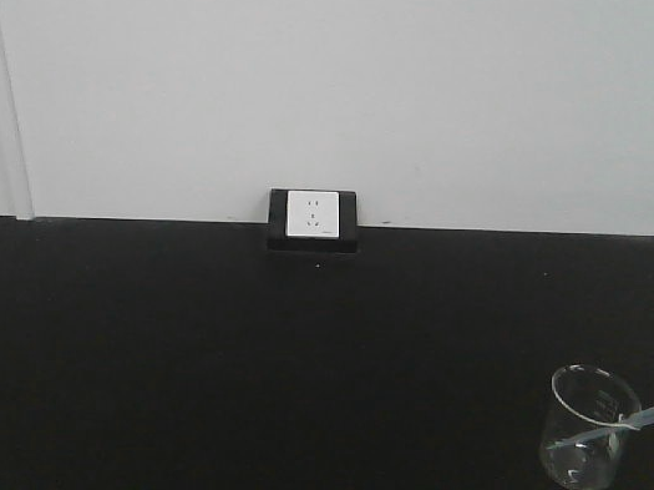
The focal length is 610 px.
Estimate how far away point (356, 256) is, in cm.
98.7
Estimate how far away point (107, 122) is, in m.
1.015
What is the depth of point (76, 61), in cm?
98.4
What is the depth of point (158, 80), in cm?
98.4
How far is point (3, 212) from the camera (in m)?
1.113
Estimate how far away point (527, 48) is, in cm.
93.8
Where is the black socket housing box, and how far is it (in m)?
(349, 238), 0.990 m
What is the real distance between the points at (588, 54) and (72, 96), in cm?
81.4
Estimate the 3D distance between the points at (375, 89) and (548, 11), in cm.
27.7
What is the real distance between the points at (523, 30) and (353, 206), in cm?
37.8
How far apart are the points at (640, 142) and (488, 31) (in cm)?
31.3
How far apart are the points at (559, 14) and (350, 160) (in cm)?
38.3
